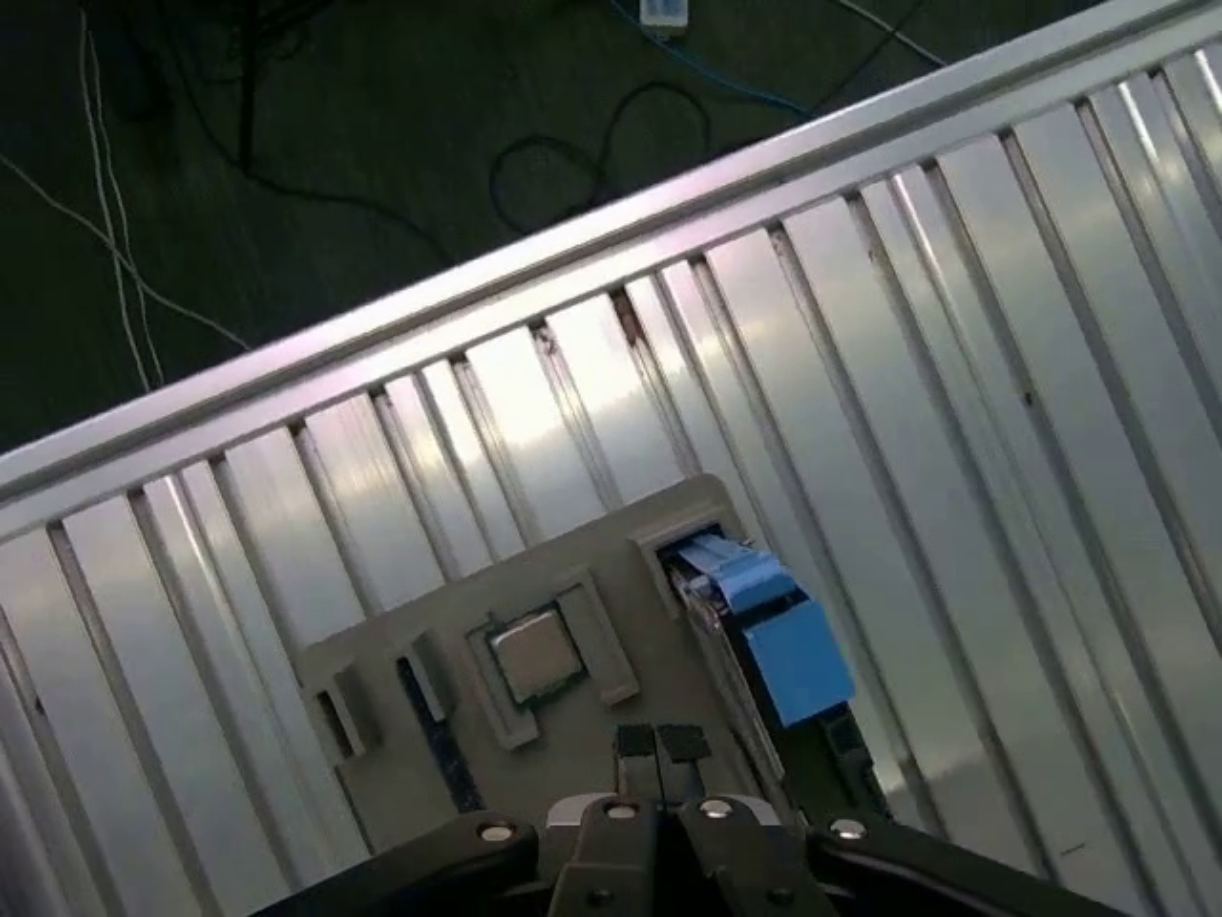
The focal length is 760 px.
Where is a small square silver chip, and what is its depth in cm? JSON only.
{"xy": [537, 656], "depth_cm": 32.7}
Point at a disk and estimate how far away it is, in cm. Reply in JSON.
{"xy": [781, 640], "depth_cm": 18.8}
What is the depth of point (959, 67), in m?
0.355
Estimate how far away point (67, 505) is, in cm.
34.2
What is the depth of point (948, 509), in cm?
35.2
